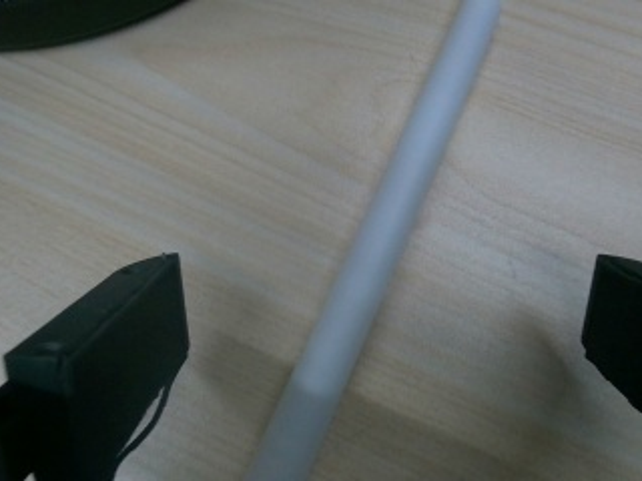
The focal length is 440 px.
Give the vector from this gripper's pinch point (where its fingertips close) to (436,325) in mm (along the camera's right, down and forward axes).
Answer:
(13, 15, -5)

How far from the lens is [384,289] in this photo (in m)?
0.11

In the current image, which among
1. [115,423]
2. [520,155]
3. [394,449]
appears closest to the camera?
[115,423]

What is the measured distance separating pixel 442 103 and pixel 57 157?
110 mm

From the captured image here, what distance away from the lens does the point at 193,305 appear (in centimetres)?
11.2

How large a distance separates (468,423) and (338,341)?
36 millimetres

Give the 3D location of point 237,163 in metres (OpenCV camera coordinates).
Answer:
(-0.023, -0.022, 0.124)

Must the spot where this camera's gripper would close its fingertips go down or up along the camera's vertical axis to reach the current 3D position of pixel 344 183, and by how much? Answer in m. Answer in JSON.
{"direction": "up", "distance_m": 0.022}

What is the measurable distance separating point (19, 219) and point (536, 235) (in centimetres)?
13.9

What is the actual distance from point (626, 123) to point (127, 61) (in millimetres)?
151

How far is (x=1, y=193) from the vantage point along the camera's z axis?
126 millimetres

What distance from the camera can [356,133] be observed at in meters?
0.12

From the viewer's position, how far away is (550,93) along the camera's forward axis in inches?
4.92

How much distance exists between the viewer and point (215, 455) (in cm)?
10.1

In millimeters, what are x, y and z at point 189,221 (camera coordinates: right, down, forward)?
(-35, -5, 120)

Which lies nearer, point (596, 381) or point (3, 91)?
point (596, 381)

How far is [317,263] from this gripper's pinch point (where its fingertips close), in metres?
0.02

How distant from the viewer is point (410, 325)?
0.351 feet

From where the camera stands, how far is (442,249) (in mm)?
112

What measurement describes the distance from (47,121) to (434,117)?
11.2 centimetres

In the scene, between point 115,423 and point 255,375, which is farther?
point 255,375

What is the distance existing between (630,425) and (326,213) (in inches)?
3.51

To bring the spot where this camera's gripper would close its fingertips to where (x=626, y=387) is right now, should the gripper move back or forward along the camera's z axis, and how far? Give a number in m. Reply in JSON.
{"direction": "back", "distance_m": 0.037}

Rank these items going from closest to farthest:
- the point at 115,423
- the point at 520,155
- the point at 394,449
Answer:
the point at 115,423
the point at 394,449
the point at 520,155

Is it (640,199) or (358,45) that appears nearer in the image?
(640,199)

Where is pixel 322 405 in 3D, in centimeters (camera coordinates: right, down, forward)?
(0.0, 3.7, 9.7)

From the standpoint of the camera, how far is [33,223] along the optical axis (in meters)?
0.12
